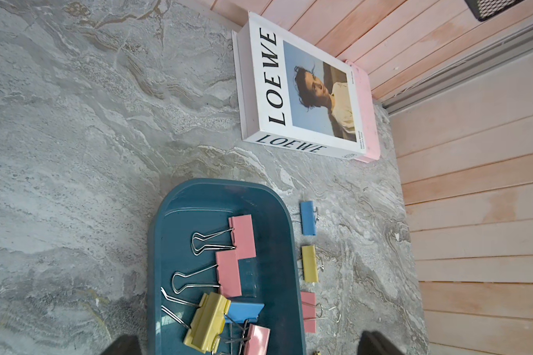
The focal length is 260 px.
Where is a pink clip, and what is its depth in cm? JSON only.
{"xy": [241, 223], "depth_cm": 32.6}
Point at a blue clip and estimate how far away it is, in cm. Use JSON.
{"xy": [307, 205], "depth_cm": 41.5}
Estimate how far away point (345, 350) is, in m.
0.430
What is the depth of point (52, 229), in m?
0.229
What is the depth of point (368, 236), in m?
0.532
